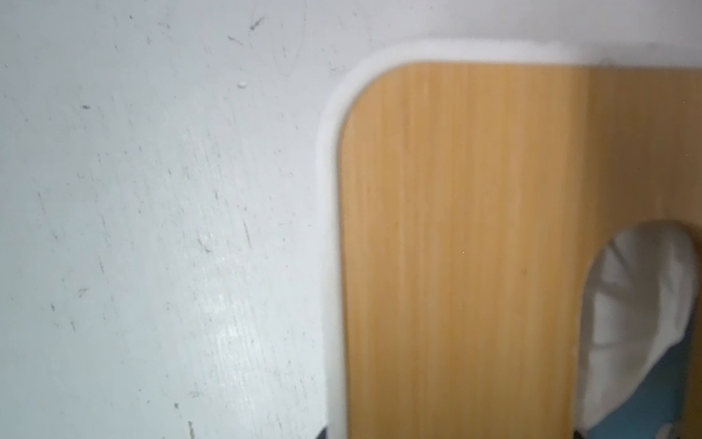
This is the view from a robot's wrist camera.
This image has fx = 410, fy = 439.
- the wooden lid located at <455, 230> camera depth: 7.0 cm.
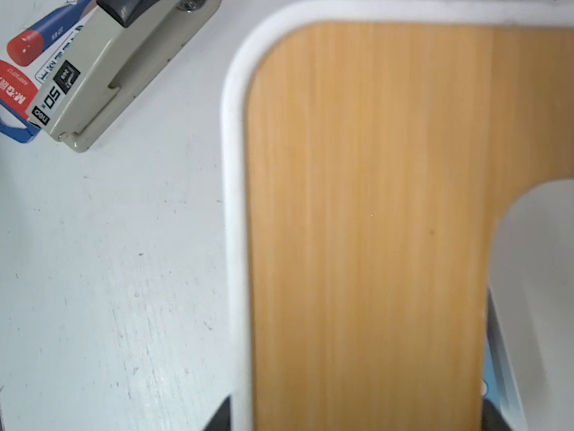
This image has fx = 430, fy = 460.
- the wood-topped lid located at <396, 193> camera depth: 6.8 cm.
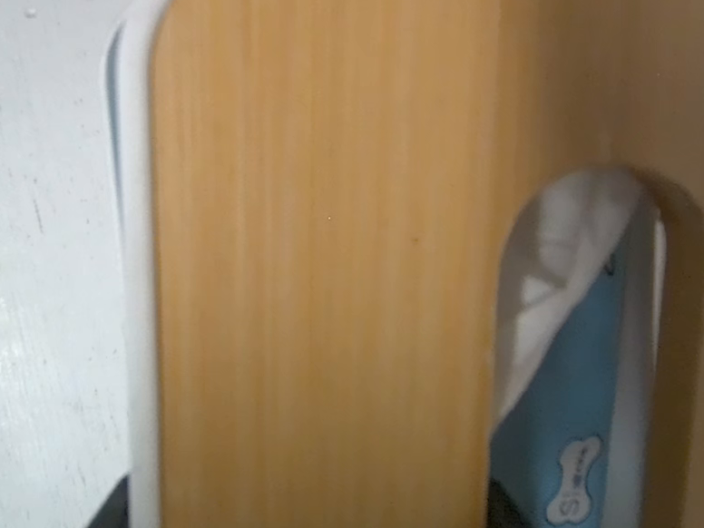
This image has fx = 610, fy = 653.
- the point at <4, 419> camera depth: 19.8 cm.
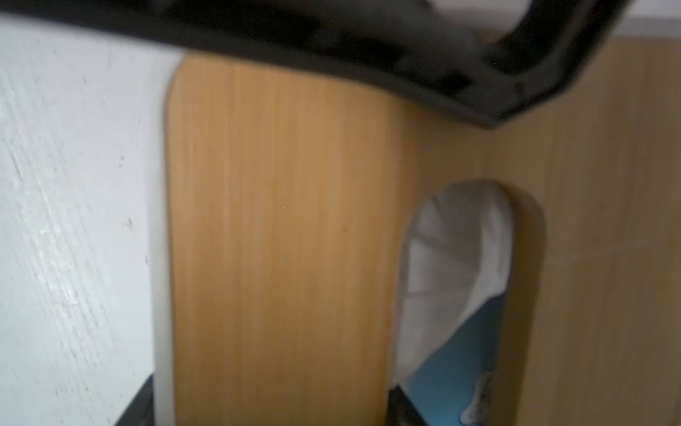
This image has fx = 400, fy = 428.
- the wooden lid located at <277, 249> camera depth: 7.3 cm.
